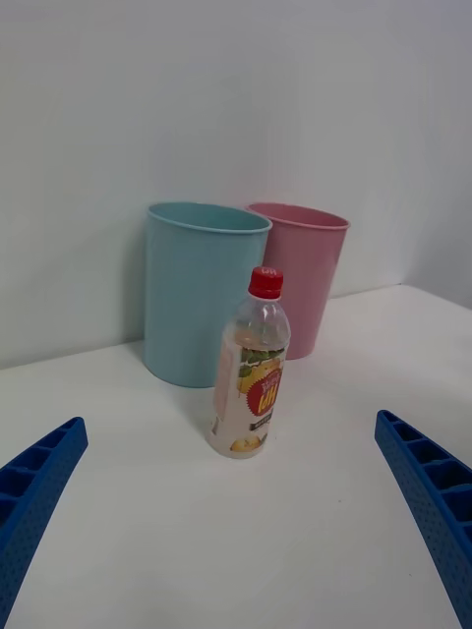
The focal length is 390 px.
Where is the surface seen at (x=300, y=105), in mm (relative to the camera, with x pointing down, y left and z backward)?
(-341, -106, -620)

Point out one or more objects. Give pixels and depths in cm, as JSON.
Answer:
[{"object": "blue bin", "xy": [201, 292], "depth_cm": 46.6}, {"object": "bottle", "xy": [250, 371], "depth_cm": 37.8}, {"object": "pink bin", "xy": [305, 276], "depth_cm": 56.7}]

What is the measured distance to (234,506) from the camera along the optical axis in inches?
14.26

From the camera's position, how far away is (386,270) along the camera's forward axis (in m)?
0.996

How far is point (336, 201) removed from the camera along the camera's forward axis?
76.9cm

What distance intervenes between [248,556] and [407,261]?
92.3 centimetres

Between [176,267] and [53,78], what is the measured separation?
24.3 centimetres

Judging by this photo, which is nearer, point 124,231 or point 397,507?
point 397,507

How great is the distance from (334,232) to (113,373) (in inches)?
14.48

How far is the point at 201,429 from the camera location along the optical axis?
45.8 cm

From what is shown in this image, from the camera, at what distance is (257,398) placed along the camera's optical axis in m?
0.393

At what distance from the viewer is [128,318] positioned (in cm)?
59.8

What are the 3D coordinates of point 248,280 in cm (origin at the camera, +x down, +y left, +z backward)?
(-4.5, -1.7, -48.5)

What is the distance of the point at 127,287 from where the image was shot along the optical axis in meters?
0.575

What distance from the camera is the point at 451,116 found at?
0.879 metres

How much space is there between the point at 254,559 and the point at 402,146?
32.68 inches

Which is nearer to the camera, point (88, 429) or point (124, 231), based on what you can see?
point (88, 429)
